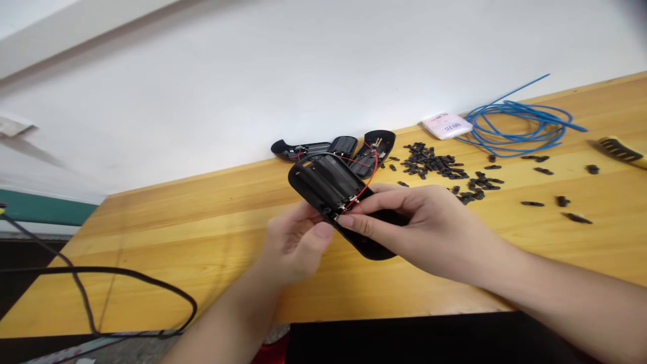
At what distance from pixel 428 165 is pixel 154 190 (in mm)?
655

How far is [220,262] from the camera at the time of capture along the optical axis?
0.283m

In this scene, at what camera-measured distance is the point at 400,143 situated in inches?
13.65

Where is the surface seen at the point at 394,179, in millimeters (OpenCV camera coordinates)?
(131, -9, 298)

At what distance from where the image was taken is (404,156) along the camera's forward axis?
0.322 meters

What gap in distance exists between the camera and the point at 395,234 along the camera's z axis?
0.394ft

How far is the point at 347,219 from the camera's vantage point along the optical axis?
0.149 m

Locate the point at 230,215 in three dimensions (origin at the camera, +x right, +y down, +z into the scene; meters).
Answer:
(-0.196, 0.092, 0.344)

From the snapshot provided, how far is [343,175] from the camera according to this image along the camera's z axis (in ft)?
0.481

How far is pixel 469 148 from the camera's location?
298 millimetres

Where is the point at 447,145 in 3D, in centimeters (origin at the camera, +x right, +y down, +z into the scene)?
(24.0, -9.6, 31.2)

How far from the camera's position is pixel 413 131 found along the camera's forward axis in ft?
1.175

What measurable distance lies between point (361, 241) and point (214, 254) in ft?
0.973

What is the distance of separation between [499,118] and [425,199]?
405mm

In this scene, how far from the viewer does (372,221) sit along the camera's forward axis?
5.40 inches
